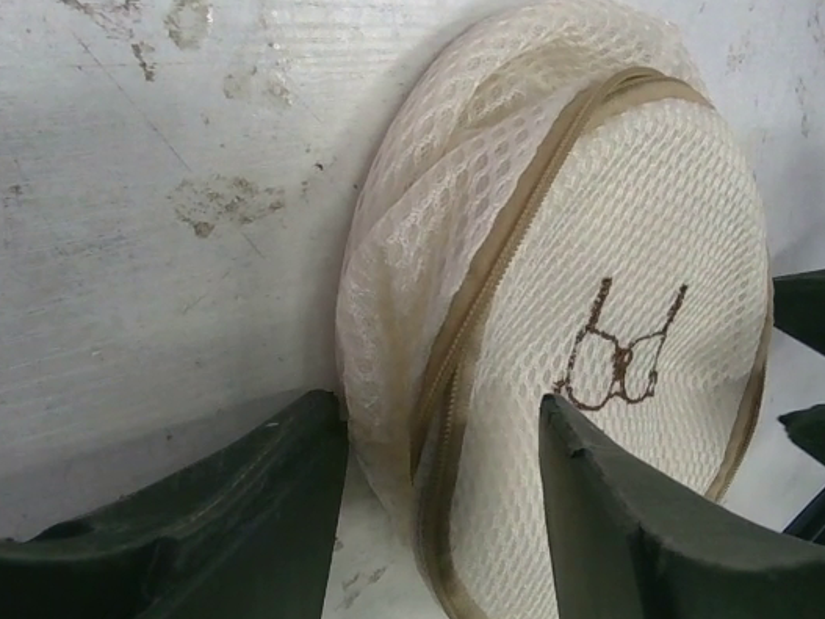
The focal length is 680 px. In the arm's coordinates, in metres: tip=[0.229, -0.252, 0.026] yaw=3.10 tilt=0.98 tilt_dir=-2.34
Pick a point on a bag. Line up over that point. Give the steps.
Bag: at (556, 268)
Spot straight below the gripper: (434, 405)
Gap right in the image: about 0.029 m
Gap up in the image: about 0.028 m
Image right, in the arm's axes = (cos(yaw), sin(yaw)) = (cos(3.10), sin(3.10)) = (-0.999, 0.042)
Image up, in the arm's axes = (-sin(yaw), cos(yaw)) = (-0.042, -0.999)
Move = gap right * image right + gap up * image up = 0.029 * (-0.999, 0.042) + 0.028 * (-0.042, -0.999) = (-0.030, -0.027) m
New position = tip + move = (0.229, -0.252) + (-0.030, -0.027) = (0.199, -0.279) m
Length of the move = sqrt((-0.030)^2 + (-0.027)^2) = 0.040 m
Lined up before the move (within 0.02 m)? 0.040 >= 0.02, so no
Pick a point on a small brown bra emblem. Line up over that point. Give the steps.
Small brown bra emblem: at (597, 397)
Spot straight below the gripper: (434, 405)
Gap right in the image: about 0.056 m
Gap up in the image: about -0.011 m
Image right, in the arm's axes = (cos(yaw), sin(yaw)) = (cos(3.10), sin(3.10)) = (-0.999, 0.042)
Image up, in the arm's axes = (-sin(yaw), cos(yaw)) = (-0.042, -0.999)
Move = gap right * image right + gap up * image up = 0.056 * (-0.999, 0.042) + (-0.011) * (-0.042, -0.999) = (-0.055, 0.013) m
New position = tip + move = (0.229, -0.252) + (-0.055, 0.013) = (0.174, -0.239) m
Length of the move = sqrt((-0.055)^2 + 0.013^2) = 0.057 m
Lined up before the move (within 0.02 m)? 0.057 >= 0.02, so no
